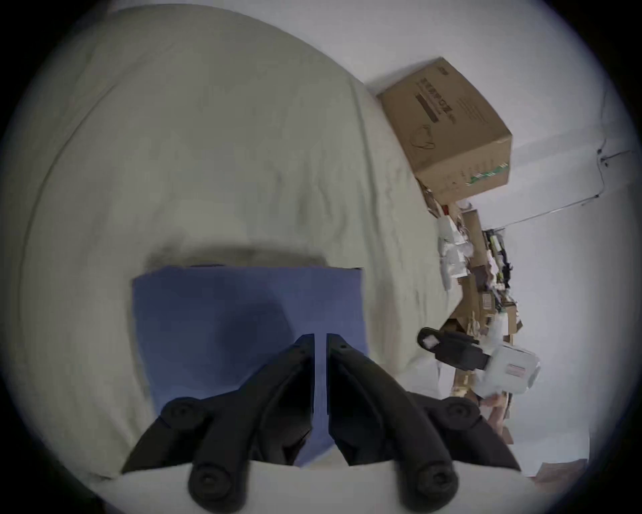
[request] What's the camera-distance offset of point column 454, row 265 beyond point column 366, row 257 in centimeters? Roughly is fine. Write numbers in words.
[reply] thirty-eight centimetres
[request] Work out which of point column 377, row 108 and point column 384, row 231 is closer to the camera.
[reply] point column 384, row 231
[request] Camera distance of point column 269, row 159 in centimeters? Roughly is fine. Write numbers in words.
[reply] twenty-one centimetres
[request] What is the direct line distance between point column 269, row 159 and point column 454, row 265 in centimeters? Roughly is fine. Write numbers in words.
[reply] seventy-nine centimetres
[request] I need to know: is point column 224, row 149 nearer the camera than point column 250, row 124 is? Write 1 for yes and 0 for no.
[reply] 1
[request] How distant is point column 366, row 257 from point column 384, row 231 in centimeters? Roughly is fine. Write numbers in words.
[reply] ten centimetres
